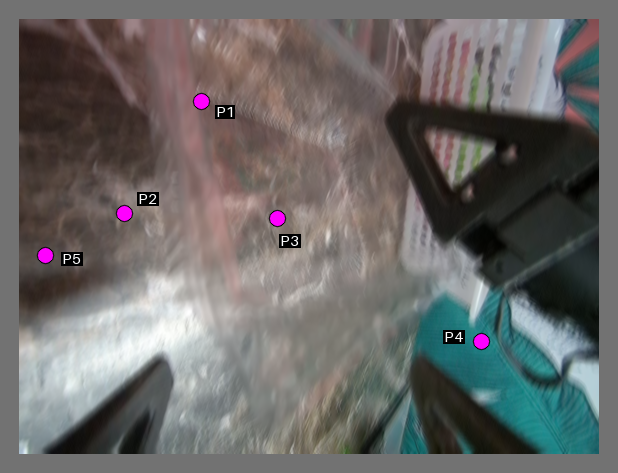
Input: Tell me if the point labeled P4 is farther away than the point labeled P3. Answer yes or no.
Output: Yes
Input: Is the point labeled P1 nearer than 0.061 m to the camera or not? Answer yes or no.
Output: No
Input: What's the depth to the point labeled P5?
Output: Roughly 0.086 m
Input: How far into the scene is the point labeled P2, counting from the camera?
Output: Roughly 0.103 m
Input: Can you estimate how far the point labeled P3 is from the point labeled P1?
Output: Roughly 0.083 m
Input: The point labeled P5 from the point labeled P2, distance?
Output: Roughly 0.030 m
